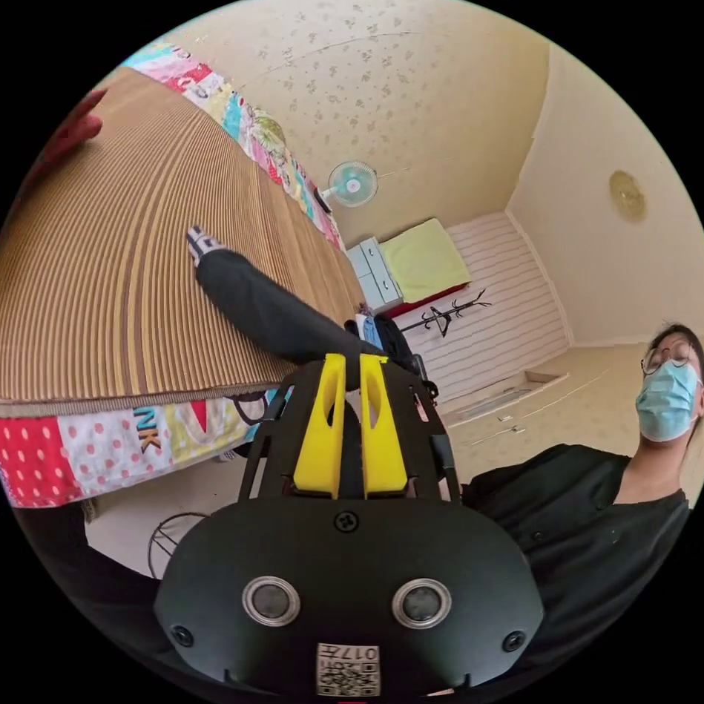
the point at (528, 367) or the point at (247, 233) nearer to camera -> point at (247, 233)
How much distance separates the camera from the point at (428, 342) (feet)? -> 10
The point at (455, 354) — depth (feet)? -> 10
Checking: how far is the point at (499, 265) from my camera right now (feet)? -> 9
